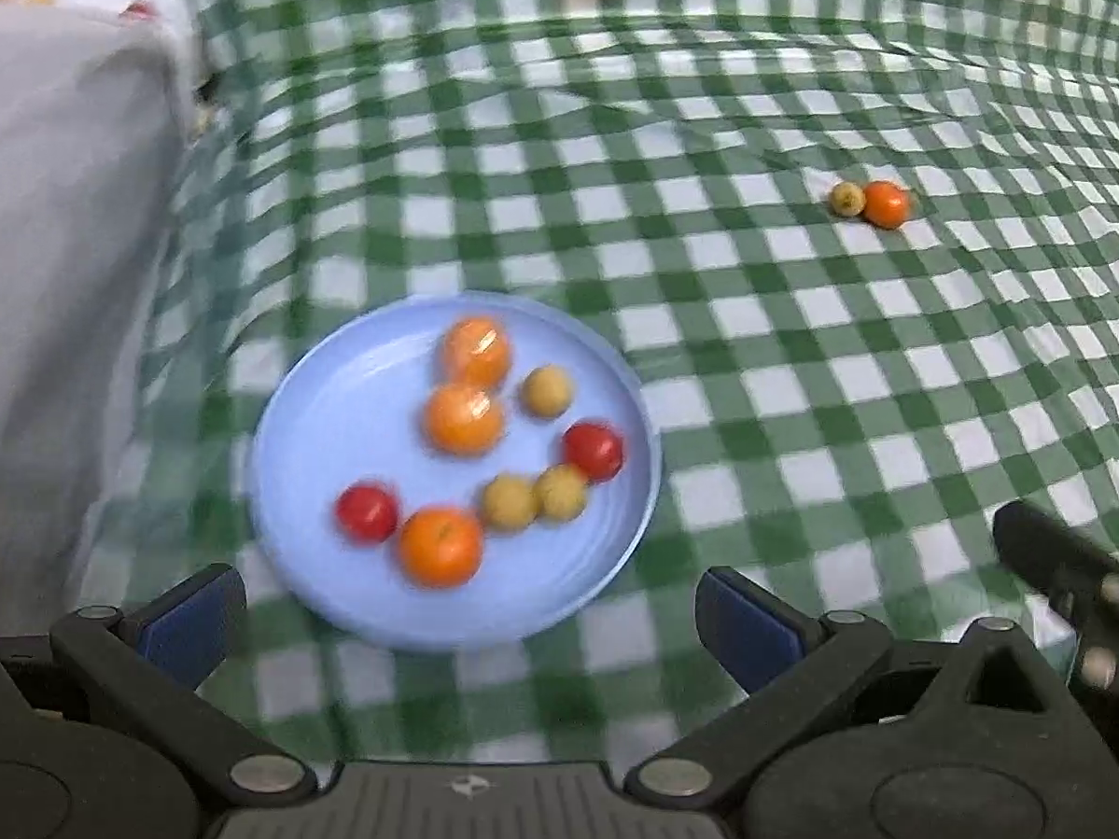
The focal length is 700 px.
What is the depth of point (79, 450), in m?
0.333
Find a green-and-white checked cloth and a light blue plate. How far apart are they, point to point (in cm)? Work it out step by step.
Green-and-white checked cloth: pixel (569, 44), depth ~ 58.0 cm
Light blue plate: pixel (342, 418), depth ~ 36.5 cm
Difference in the image plane ~ 37.5 cm
Depth difference = 58.0 - 36.5 = 21.5 cm
Straight-line distance = sqrt(difference in the image plane**2 + depth difference**2) = sqrt(37.5**2 + 21.5**2) = 43.2 cm
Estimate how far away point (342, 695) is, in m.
0.288
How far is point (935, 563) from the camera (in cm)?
30.1
